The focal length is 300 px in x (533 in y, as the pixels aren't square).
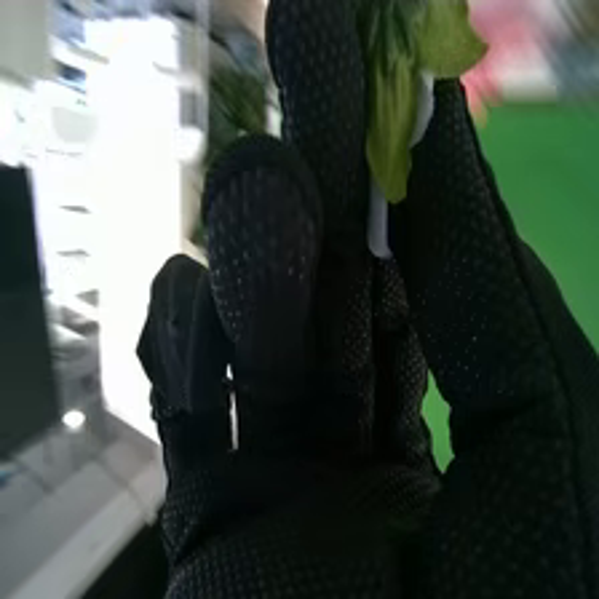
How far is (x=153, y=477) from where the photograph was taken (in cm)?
268.5

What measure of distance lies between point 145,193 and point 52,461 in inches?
72.60

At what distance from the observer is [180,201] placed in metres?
2.308

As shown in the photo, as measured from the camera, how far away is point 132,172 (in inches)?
95.60

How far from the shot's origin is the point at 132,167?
2424 millimetres

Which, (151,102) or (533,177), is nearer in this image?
(533,177)

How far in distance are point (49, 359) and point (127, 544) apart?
2100 mm

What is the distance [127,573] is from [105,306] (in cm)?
129.9

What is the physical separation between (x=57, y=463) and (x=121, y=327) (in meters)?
1.057

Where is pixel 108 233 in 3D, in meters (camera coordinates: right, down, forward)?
(-1.677, -0.306, 2.591)

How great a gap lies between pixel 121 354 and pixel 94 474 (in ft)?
2.200

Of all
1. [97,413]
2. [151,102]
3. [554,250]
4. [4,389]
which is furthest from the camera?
[97,413]

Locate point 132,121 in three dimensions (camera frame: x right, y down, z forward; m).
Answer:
(-1.346, -0.781, 2.374)

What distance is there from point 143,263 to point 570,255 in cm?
266.9

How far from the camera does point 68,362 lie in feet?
11.741

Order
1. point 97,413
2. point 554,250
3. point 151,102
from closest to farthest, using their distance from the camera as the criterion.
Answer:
point 554,250 < point 151,102 < point 97,413

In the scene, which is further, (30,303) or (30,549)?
(30,549)

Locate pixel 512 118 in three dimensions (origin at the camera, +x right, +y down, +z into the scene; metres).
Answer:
(0.641, -0.306, 0.915)

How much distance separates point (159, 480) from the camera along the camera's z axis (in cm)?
267.1

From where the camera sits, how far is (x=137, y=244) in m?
2.497

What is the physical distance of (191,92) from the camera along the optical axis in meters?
2.224

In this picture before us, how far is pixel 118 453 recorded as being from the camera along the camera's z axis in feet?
9.451
